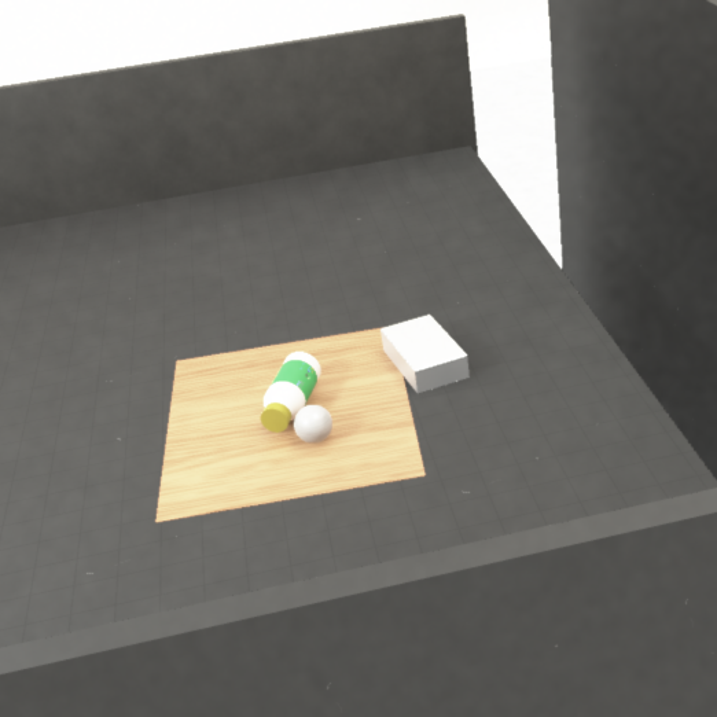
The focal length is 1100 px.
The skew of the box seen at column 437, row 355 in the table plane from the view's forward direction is 14°.
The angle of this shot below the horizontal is 30°.
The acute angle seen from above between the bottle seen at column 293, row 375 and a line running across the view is 76°.
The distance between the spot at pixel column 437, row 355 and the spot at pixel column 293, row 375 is 16 cm.
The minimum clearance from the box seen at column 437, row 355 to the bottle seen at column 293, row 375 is 9 cm.
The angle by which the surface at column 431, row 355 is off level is 0°.
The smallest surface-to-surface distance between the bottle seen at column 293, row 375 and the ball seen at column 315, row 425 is 1 cm.
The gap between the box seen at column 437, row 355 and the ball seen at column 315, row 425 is 11 cm.
